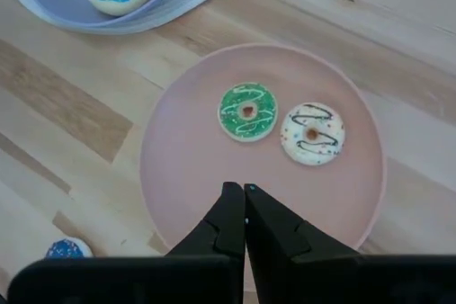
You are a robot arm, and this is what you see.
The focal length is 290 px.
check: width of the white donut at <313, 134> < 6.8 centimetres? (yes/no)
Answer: yes
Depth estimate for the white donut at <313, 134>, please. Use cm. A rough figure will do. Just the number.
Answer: 23
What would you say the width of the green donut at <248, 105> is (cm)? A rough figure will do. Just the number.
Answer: 5
